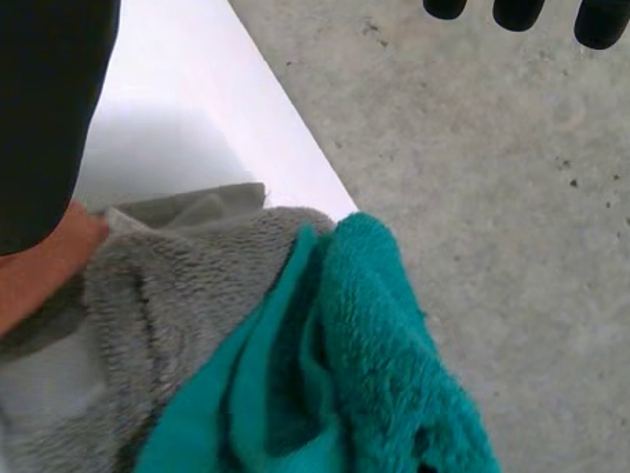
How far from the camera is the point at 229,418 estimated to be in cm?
16.5

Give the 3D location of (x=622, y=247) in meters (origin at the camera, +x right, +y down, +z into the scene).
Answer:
(0.320, 0.012, 0.547)

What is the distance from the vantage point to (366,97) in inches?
21.14

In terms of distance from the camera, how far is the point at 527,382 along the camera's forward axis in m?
0.643

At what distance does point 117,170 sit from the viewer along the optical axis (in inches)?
10.90

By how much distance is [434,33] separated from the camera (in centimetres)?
49.6

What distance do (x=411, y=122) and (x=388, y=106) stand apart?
2.8 cm

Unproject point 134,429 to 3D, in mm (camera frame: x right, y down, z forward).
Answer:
(-54, 58, 170)

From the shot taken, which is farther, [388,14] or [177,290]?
[388,14]

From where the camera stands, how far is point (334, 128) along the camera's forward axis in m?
0.559

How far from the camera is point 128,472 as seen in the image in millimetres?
168

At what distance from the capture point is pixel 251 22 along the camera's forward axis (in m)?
0.528

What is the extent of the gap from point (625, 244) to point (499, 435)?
0.965 ft

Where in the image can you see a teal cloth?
(337, 408)

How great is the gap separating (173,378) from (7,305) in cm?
5.9

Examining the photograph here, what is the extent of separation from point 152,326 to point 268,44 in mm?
422

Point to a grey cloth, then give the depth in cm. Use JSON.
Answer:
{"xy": [145, 324], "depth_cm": 17.5}

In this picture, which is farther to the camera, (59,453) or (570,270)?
(570,270)

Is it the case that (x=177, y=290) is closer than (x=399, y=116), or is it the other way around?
(x=177, y=290)
